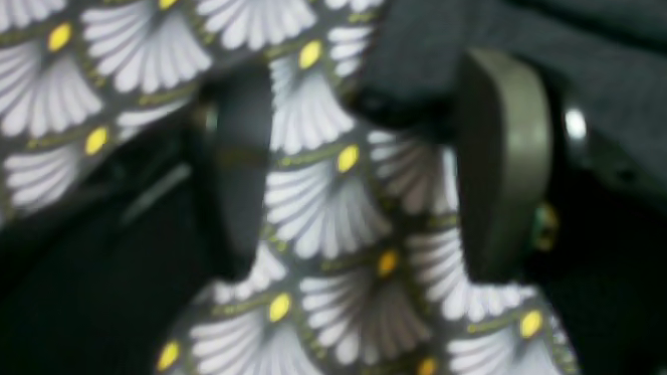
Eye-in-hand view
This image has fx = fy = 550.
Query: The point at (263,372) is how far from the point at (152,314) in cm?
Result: Looks like 5.4 centimetres.
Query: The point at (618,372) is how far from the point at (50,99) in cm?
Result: Looks like 12.9 centimetres.
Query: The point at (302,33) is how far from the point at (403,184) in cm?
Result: Looks like 4.4 centimetres.
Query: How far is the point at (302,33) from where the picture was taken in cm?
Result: It's about 13.1 centimetres away.
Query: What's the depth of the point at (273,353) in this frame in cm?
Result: Around 13.5 centimetres.
